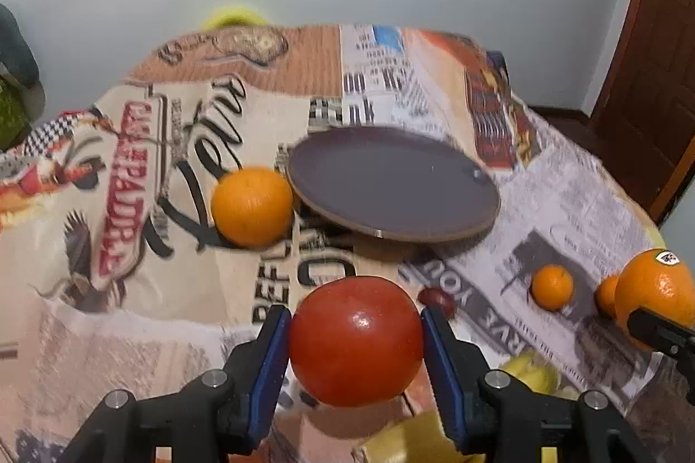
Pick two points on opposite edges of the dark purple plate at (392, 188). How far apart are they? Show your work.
Physical span ≈ 19.1 cm
Edge pixels: (287, 159), (498, 209)
Apparent span = √((498 − 287)² + (209 − 159)²) = 217 px
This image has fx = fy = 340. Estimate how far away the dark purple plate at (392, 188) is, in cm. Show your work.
Distance = focal length × physical span / apparent span = 340 × 19.1 / 217 = 29.9 cm
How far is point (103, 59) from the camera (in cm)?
95.0
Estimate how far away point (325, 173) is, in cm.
30.8
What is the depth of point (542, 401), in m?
0.066
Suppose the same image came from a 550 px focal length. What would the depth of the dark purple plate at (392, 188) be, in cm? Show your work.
Distance = focal length × physical span / apparent span = 550 × 19.1 / 217 = 48.4 cm
